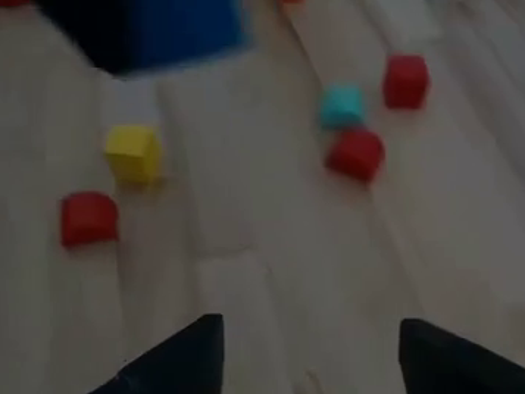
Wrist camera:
Sweeping across the image from its left edge, which of the light blue cube at column 341, row 103 or the red block at column 88, row 218 would the gripper draw level with first?
the red block
If this photo were flipped horizontally, which side of the light blue cube at column 341, row 103 would the small yellow cube at column 133, row 150 appear on, left or right?
right
If someone looks at this photo as it is, which side, right or left, should they search for the small yellow cube at column 133, row 150?
left
